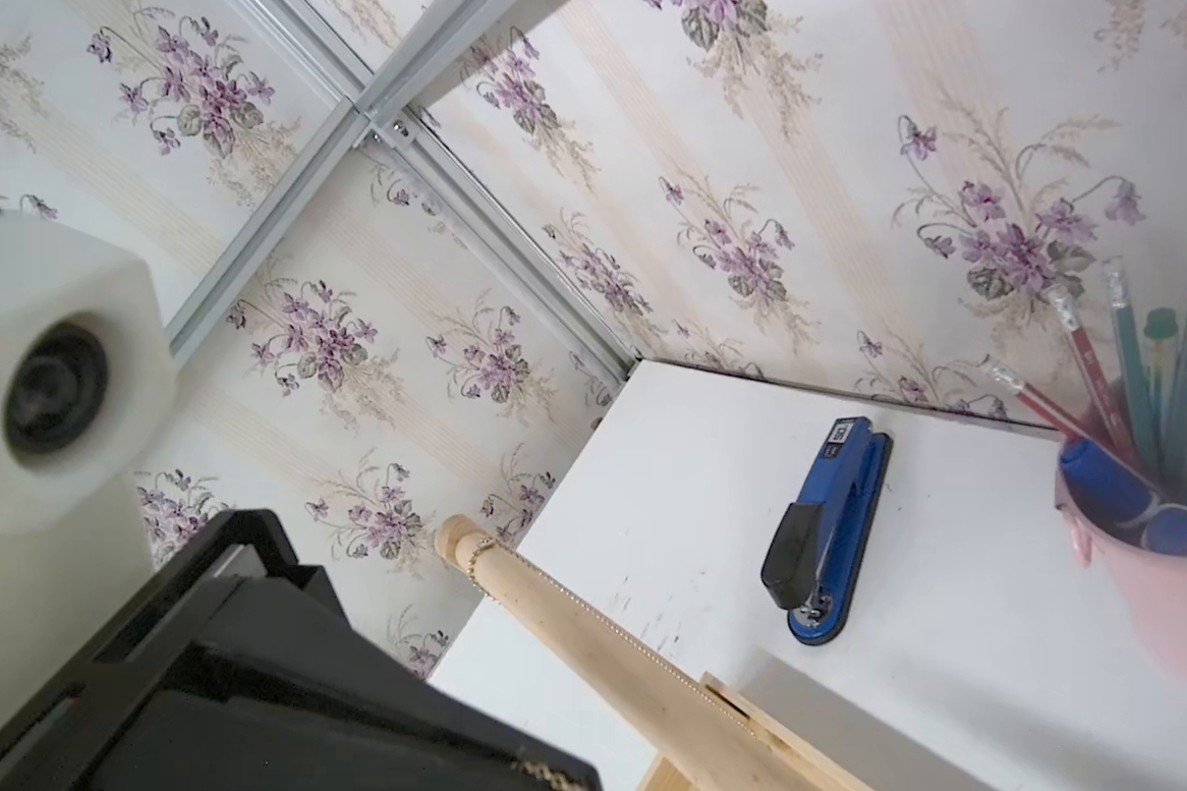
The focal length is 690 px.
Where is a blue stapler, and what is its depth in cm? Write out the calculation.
Position in the image: (814, 554)
Edges: (793, 635), (851, 417)
Size in pixels = √((851 − 793)² + (635 − 417)²) = 226 px
Actual size ≈ 14.9 cm
Distance from the camera = focal length × actual size / size in pixels = 690 × 14.9 / 226 = 45.5 cm
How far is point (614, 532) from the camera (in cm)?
67.5
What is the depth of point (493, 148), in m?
0.652
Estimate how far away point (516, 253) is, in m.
0.777
